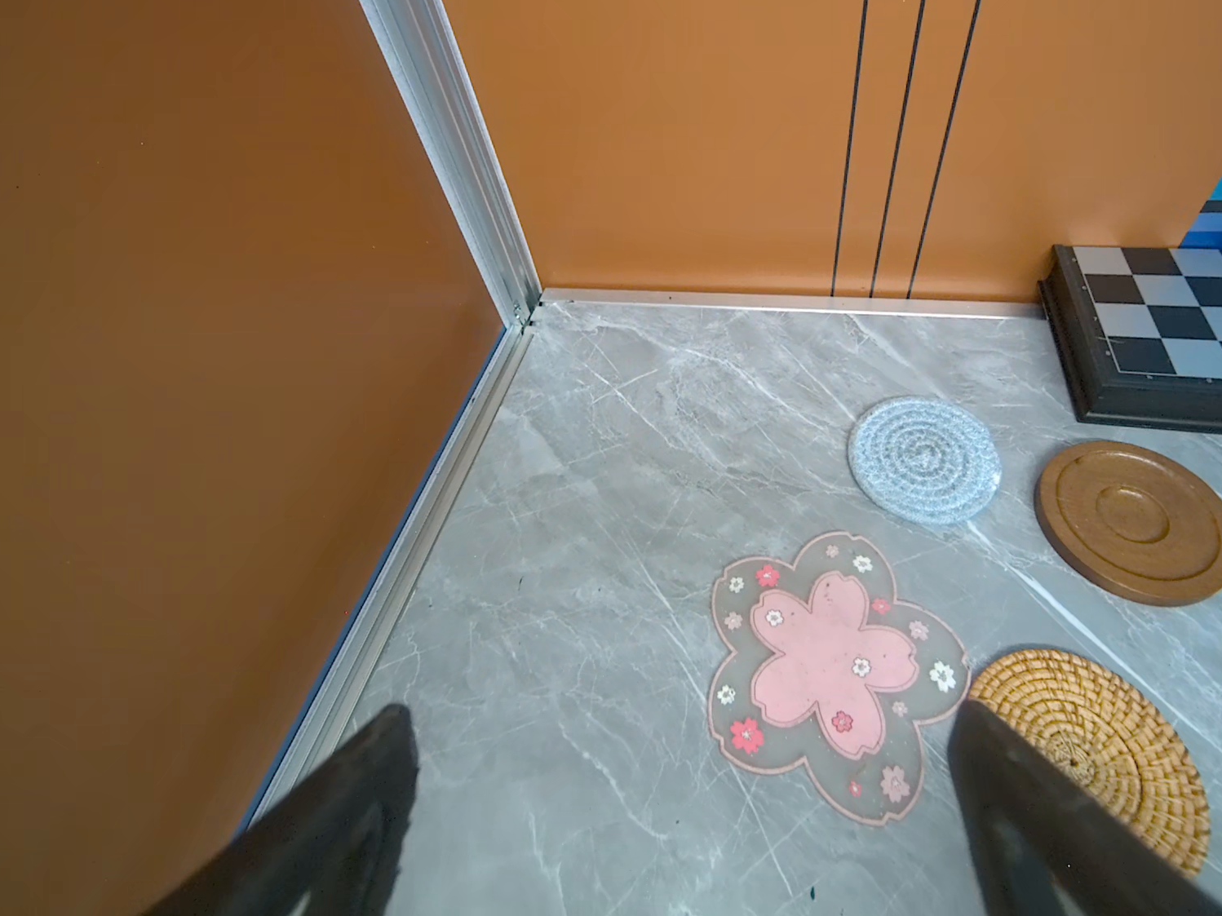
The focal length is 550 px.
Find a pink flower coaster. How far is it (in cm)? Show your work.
Pixel: (841, 670)
Edge pixels: (779, 772), (880, 553)
Span in pixels = √((880 − 779)² + (772 − 553)²) = 241 px
Physical span ≈ 14.0 cm
Distance from the camera = focal length × physical span ÷ span in pixels = 550 × 14.0 ÷ 241 = 32.0 cm
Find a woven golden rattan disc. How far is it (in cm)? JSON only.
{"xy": [1058, 697], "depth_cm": 30.2}
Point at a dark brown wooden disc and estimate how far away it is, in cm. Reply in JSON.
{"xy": [1135, 520], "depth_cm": 35.8}
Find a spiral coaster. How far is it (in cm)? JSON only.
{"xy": [923, 453], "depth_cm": 40.6}
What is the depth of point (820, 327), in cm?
50.8
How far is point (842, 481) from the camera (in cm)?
40.8
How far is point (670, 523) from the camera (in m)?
0.403
